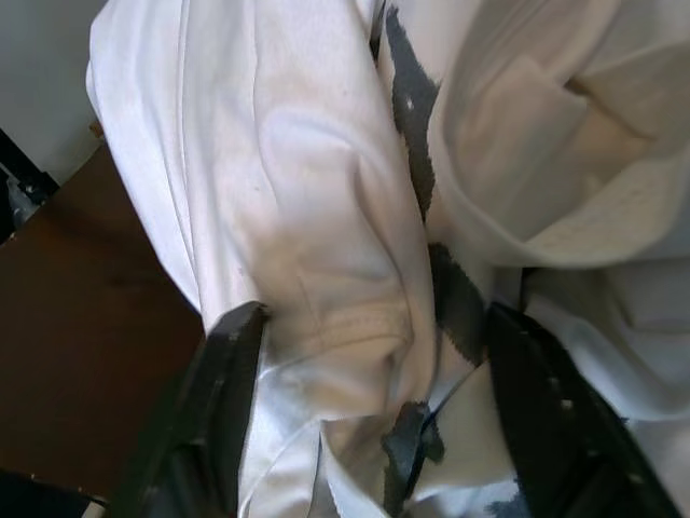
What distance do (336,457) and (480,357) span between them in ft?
0.135

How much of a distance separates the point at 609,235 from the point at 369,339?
0.173 ft

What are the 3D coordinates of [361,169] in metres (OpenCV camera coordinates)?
(0.004, -0.020, 0.098)

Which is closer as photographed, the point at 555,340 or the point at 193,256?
the point at 555,340

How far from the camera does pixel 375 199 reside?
98 mm

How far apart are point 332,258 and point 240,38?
64 mm

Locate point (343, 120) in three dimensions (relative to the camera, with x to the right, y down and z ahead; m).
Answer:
(0.000, -0.031, 0.098)

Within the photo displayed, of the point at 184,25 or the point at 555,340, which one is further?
the point at 184,25

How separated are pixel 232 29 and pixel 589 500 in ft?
0.424

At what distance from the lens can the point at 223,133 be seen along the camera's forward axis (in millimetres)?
118

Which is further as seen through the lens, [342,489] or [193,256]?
[193,256]

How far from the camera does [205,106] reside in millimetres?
122

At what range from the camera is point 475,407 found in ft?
0.335

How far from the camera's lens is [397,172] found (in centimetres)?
9.5

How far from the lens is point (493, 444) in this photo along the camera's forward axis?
10.0 cm

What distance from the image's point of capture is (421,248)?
9.8cm

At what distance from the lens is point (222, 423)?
7.7 centimetres

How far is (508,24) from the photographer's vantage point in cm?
8.2

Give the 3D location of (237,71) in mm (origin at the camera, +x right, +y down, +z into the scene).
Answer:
(-29, -49, 116)

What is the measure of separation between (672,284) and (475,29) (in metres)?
0.062

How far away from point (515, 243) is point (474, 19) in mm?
42
